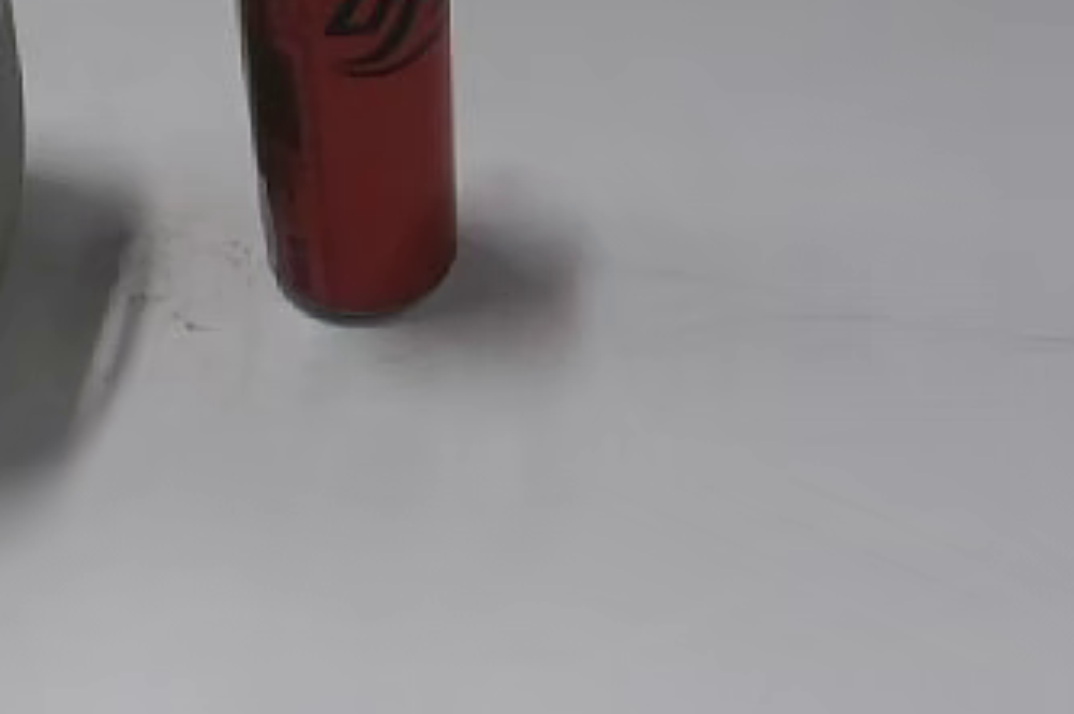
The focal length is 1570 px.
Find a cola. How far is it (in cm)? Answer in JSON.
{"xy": [336, 72], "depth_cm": 39.0}
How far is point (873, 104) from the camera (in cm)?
52.2
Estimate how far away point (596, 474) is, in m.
0.42
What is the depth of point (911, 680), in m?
0.38
